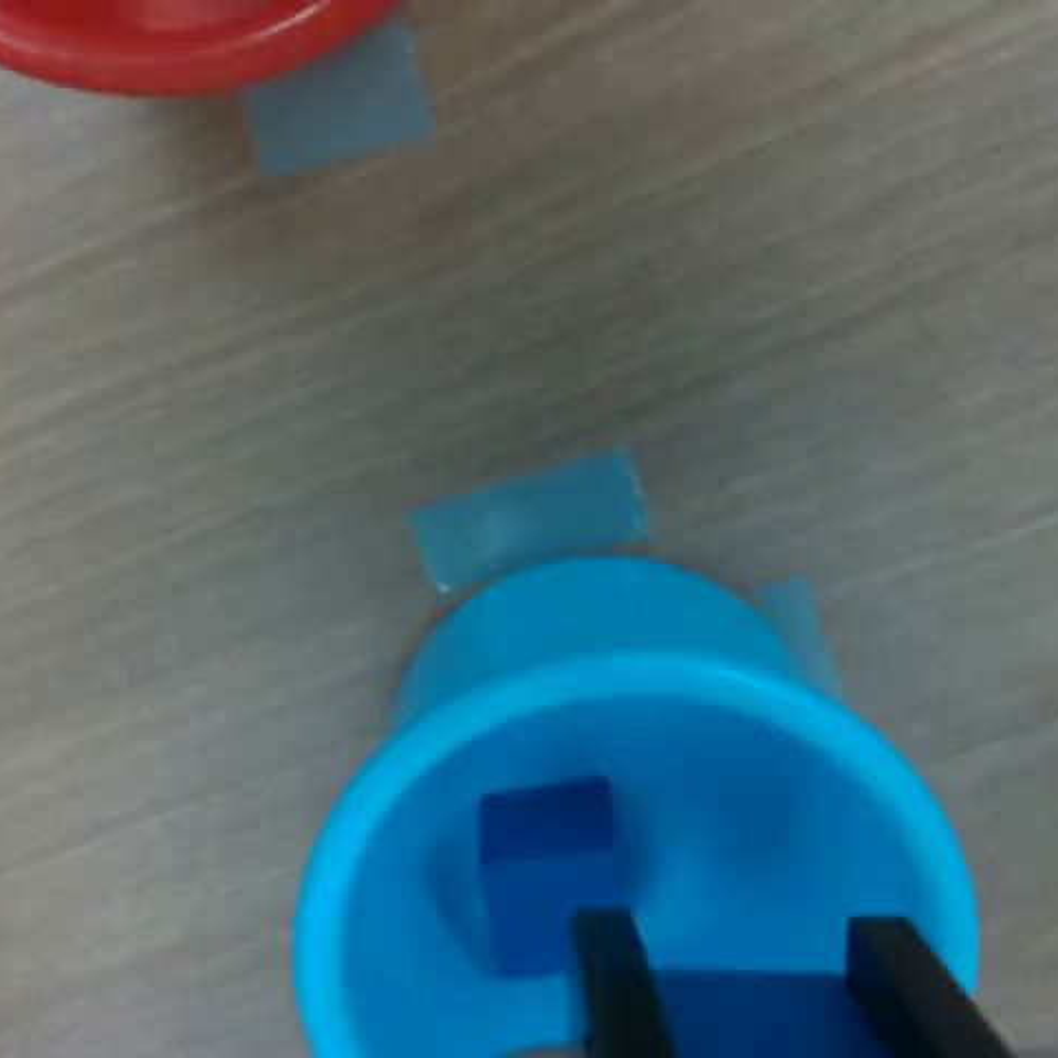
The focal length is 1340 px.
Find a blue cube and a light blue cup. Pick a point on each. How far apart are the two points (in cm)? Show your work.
Blue cube: at (552, 860), depth ≈ 24.3 cm
Light blue cup: at (772, 821), depth ≈ 26.0 cm
Difference across the image ≈ 4.4 cm
Depth difference = 26.0 - 24.3 = 1.7 cm
Total distance = √(difference across the image² + depth difference²) = √(4.4² + 1.7²) = 4.7 cm
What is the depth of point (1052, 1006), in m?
0.285
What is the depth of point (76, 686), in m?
0.270
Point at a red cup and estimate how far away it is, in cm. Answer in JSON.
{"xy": [102, 45], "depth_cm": 16.5}
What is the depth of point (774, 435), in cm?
25.1
